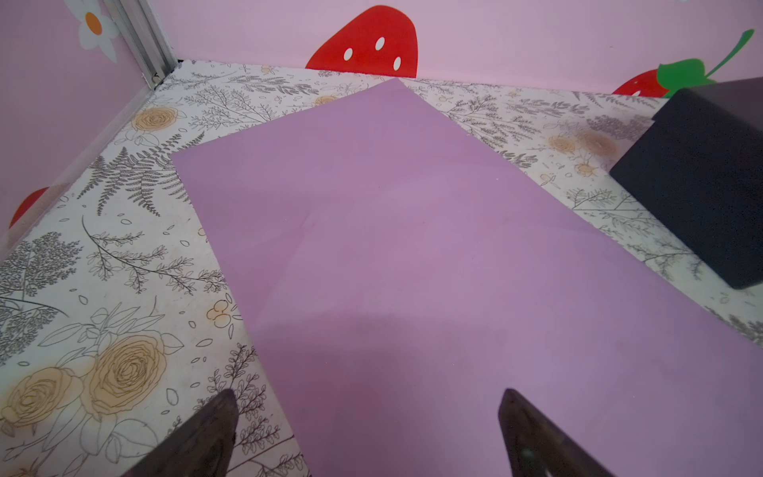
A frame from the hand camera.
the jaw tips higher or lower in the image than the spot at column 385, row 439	higher
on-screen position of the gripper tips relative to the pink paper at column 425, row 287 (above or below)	below
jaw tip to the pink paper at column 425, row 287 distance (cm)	10.3
